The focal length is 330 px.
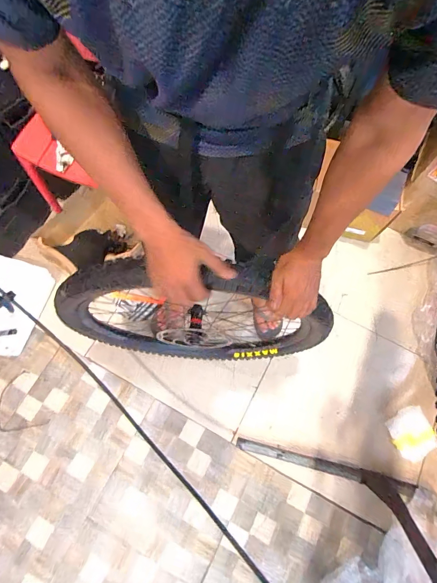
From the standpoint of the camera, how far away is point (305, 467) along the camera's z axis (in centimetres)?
107.4

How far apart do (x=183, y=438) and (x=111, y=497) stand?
28.0 centimetres

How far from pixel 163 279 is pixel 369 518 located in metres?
1.031

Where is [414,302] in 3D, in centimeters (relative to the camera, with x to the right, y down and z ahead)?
(77.1, 4.4, 129.4)

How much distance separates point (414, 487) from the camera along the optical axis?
3.369ft

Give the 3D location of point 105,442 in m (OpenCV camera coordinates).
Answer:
(-0.376, 0.504, 1.094)

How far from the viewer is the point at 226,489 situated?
3.445 feet

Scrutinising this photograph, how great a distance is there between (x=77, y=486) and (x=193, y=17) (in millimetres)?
1240

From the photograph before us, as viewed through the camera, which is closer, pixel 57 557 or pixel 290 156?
pixel 290 156

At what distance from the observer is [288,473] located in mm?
1087

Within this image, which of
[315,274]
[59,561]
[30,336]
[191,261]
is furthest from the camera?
[30,336]

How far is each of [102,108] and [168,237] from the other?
0.184m

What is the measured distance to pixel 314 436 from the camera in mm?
1109

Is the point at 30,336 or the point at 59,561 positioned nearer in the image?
the point at 59,561

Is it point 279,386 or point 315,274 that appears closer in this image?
point 315,274

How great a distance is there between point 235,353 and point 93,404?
52.6 centimetres

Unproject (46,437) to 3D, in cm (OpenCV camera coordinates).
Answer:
(-57.4, 48.7, 109.7)

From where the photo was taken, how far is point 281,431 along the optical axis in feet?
3.624

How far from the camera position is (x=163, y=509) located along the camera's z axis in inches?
40.39

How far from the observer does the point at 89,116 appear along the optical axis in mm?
390

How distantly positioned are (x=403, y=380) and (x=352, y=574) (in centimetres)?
61.7

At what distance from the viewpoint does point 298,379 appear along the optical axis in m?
1.176

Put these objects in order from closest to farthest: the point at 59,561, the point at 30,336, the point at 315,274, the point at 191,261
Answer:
the point at 191,261, the point at 315,274, the point at 59,561, the point at 30,336
